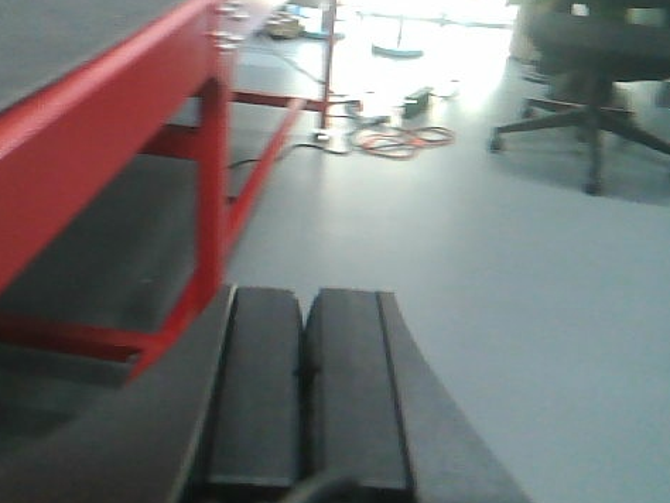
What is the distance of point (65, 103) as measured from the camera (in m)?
0.475

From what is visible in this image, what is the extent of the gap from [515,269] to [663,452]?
0.612 metres

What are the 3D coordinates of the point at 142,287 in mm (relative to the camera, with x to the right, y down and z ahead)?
(-438, 82, 1601)

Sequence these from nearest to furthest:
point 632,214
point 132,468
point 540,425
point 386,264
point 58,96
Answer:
point 132,468 < point 58,96 < point 540,425 < point 386,264 < point 632,214

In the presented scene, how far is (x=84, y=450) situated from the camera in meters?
0.076

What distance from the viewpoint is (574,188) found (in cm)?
236.4

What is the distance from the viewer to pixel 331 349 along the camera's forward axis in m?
0.105

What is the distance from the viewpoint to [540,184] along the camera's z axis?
2.380m

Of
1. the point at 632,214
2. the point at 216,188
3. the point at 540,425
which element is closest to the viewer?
the point at 216,188

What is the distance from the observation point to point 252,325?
0.364 feet

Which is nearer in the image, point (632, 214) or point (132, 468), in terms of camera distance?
point (132, 468)

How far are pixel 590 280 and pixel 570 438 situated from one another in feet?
1.997

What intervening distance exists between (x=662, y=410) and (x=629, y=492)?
0.837 ft

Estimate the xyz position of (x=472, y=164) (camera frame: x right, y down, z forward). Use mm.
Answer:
(486, -308, 2497)

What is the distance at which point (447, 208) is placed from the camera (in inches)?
85.68

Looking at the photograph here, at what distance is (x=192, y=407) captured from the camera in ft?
0.287

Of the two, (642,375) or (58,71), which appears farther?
(642,375)

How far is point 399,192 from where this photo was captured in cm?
224.2

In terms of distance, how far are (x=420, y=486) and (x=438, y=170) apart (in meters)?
2.378

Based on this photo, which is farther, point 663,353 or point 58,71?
point 663,353

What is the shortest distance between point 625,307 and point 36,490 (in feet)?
6.188

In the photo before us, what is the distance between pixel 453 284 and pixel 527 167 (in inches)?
34.20

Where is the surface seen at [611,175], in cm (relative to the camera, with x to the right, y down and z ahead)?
(95.4, -26.6, 249.9)
